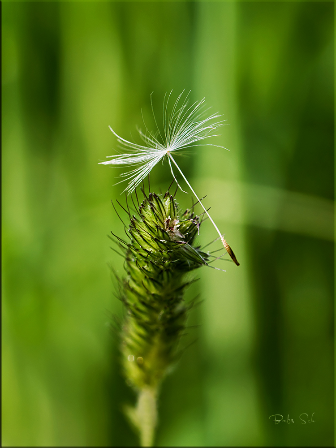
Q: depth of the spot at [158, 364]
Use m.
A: 0.045 metres
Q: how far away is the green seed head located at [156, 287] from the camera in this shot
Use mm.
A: 40 millimetres
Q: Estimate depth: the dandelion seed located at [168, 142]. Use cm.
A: 4.3 centimetres
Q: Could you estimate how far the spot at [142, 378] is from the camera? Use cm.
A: 4.7 centimetres
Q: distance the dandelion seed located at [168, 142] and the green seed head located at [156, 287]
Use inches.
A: 0.6 inches
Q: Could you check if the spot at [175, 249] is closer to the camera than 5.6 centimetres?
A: Yep
